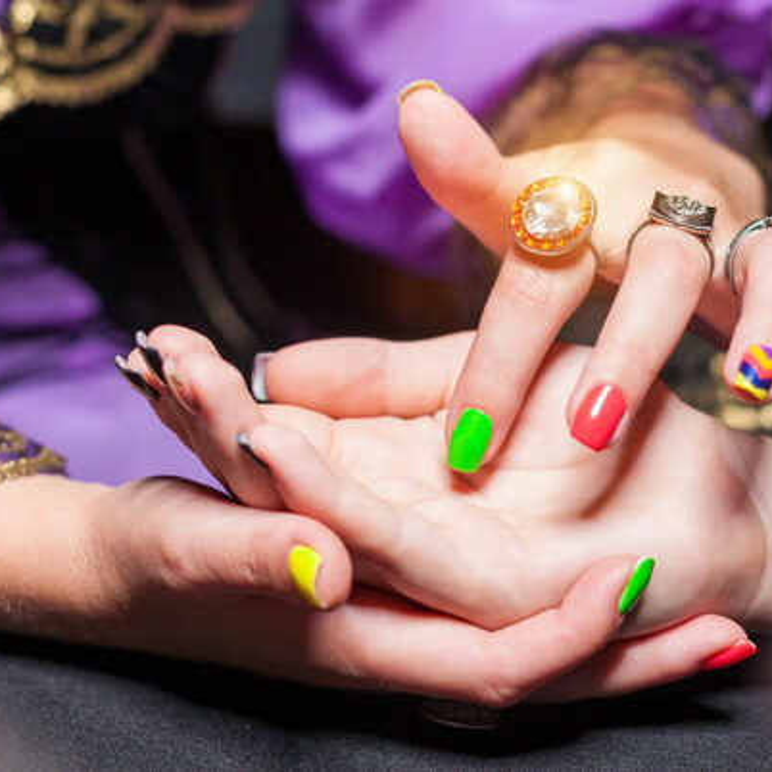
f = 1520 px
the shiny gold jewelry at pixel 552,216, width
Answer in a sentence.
I'd put it at 0.020 meters.
